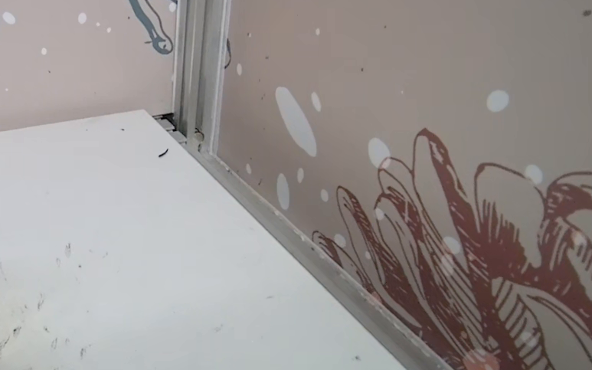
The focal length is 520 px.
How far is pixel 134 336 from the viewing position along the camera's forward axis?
0.870 ft

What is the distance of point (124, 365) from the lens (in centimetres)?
24.8

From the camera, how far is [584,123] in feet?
0.917

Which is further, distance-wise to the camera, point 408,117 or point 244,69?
point 244,69

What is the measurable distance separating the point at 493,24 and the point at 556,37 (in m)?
0.030

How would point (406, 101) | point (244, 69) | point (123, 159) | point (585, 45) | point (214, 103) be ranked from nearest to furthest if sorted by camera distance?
point (585, 45) < point (406, 101) < point (123, 159) < point (244, 69) < point (214, 103)

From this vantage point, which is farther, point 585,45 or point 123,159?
point 123,159

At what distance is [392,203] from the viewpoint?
0.377 m

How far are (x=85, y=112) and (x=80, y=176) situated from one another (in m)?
0.130

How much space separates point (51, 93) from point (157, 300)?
0.272 metres

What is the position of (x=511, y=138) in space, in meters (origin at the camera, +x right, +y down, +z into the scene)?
(0.098, -0.021, 0.307)

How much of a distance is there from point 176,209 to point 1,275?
0.136 metres

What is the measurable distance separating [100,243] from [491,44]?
0.239m

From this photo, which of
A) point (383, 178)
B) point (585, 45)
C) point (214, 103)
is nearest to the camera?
point (585, 45)

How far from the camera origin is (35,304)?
266 mm

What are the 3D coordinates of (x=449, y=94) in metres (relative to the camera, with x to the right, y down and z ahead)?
(0.077, -0.045, 0.329)

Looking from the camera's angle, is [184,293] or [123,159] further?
[123,159]

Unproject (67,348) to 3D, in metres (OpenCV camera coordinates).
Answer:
(-0.117, 0.080, 0.247)

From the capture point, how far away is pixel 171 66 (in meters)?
0.531

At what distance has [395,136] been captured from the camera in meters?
0.365

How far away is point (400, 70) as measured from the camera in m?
0.351

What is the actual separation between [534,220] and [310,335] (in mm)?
120

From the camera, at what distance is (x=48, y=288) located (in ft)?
0.915
